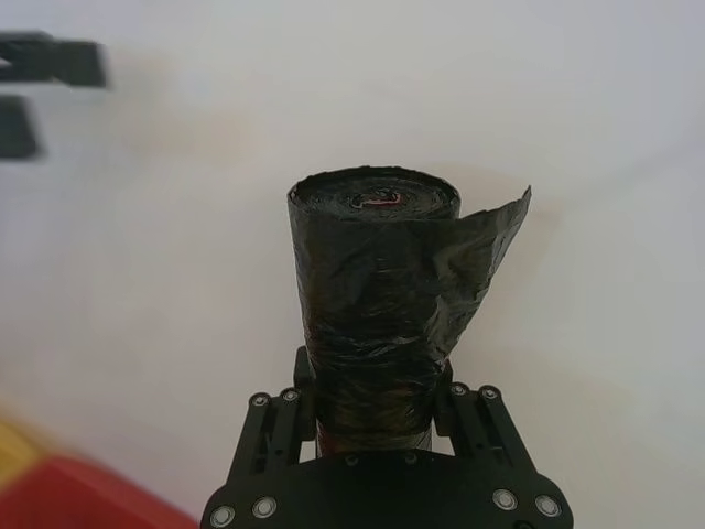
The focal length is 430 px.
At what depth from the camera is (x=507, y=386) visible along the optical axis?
0.629ft

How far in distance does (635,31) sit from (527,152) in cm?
4.8

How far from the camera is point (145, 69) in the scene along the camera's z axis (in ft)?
0.76

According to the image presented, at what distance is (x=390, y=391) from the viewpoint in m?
0.13

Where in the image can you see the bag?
(370, 299)

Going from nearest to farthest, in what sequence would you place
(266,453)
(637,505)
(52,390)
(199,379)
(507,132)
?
(266,453)
(507,132)
(637,505)
(199,379)
(52,390)

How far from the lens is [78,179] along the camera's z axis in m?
0.27

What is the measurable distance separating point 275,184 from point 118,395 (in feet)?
0.71

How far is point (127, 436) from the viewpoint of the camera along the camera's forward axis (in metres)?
0.33

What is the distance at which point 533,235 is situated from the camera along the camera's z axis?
169mm

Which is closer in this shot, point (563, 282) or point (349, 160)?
point (563, 282)

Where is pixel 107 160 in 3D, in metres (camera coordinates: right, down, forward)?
(-0.147, -0.062, 0.255)

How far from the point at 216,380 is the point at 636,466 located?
0.22 metres

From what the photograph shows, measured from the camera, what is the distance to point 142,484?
0.34m

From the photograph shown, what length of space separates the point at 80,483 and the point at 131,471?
3.7 cm

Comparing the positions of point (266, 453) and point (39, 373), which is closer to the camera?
point (266, 453)

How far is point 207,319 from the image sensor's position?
25.5cm

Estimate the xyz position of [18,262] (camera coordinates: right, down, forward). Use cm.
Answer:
(-24.9, -0.1, 31.7)
